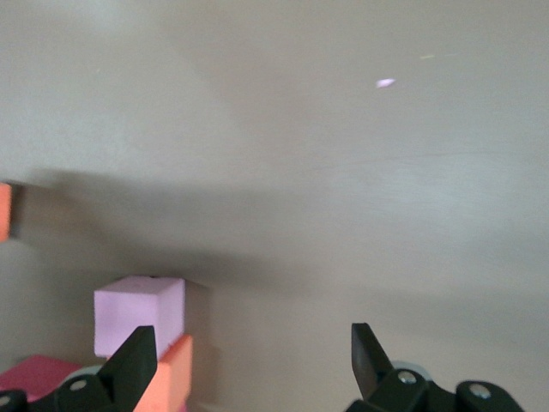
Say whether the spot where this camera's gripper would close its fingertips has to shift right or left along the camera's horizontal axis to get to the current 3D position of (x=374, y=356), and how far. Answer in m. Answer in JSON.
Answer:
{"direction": "right", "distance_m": 0.046}

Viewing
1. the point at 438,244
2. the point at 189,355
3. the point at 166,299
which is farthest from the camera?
the point at 189,355

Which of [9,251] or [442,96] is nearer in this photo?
[442,96]

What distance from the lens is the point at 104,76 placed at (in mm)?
347

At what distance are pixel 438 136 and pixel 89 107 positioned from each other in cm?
35.8

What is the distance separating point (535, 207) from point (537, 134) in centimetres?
6.9

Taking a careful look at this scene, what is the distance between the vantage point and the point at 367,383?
0.402 feet

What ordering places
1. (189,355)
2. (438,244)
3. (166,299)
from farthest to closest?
(189,355) > (438,244) > (166,299)

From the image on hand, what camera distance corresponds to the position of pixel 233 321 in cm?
34.5

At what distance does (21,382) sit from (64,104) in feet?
0.94

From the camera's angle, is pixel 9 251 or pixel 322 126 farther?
pixel 9 251

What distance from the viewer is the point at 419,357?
0.33 m

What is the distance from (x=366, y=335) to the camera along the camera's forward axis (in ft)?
0.44

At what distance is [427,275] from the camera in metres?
0.33

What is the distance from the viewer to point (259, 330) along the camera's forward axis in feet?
1.12

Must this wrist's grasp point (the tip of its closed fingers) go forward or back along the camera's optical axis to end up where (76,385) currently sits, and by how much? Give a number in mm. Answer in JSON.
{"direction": "back", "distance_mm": 62}

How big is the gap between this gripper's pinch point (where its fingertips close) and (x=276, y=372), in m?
0.21

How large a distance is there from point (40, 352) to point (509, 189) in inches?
20.46

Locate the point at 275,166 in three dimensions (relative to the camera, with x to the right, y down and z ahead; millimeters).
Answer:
(-1, -40, 334)

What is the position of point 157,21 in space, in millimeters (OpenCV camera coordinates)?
(-122, -191, 339)

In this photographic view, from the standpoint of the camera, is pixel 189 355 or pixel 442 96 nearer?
pixel 442 96

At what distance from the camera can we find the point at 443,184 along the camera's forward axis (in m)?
0.32

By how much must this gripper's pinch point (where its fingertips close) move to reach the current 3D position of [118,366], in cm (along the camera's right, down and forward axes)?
(-4.4, -0.5, -5.0)

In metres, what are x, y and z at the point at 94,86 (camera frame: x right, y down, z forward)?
(-0.192, -0.128, 0.348)

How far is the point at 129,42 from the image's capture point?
342 millimetres

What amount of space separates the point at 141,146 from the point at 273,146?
0.452 feet

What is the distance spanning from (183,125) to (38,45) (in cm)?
18.3
